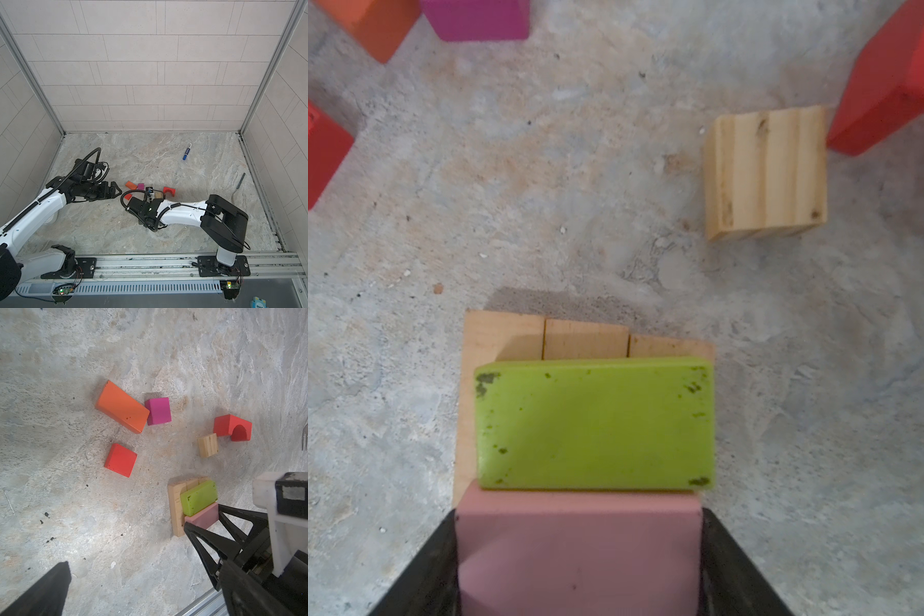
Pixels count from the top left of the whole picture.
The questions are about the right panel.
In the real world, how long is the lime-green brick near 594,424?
60mm
